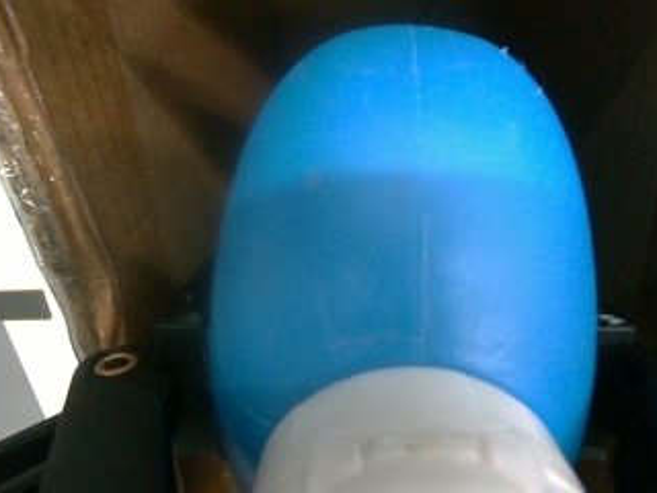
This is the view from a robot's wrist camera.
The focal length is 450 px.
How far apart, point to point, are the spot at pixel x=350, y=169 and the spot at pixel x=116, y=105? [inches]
approx. 1.5 inches
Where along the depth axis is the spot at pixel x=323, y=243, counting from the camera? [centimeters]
approx. 6.7 centimeters
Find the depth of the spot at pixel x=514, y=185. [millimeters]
approx. 68 millimeters
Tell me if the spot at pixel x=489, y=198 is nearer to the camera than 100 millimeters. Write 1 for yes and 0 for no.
1
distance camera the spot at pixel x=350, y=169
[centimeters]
approx. 6.8 centimeters
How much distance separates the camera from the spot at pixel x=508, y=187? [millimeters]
approx. 68 millimeters
